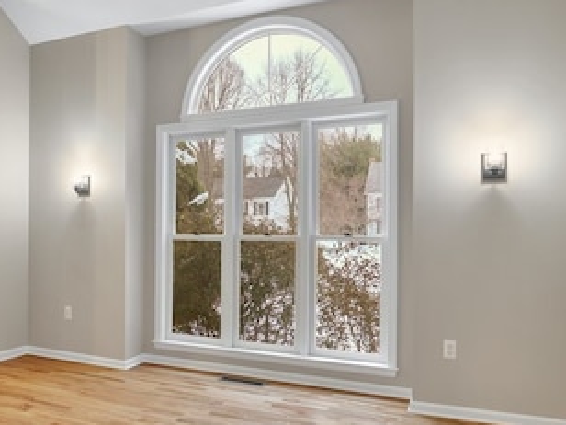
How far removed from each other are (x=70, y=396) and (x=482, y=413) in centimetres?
272

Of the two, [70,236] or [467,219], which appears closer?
[467,219]

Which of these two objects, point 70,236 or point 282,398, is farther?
point 70,236

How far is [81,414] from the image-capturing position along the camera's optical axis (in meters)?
3.32

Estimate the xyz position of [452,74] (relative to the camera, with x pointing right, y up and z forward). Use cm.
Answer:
(104, 87, 384)

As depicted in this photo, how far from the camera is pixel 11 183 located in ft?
15.5

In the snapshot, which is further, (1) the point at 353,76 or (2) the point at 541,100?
(1) the point at 353,76

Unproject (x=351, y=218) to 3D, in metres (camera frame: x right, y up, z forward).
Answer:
(0.49, -0.05, 4.43)

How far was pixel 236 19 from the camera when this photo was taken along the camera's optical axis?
4659 millimetres

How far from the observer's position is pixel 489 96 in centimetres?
378

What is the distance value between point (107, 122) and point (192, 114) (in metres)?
0.76

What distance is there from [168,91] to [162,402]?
8.79ft

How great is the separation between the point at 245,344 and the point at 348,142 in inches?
72.6

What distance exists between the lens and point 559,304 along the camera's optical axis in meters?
3.63

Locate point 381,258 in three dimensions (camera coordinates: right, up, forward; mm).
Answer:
(691, -350, 4321)

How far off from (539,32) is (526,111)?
0.47m

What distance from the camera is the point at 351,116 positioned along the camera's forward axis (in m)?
4.38

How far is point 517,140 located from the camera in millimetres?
3738

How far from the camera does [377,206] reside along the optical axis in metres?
4.36

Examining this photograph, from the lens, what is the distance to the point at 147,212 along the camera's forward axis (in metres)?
4.84

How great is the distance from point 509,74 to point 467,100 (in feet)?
0.86
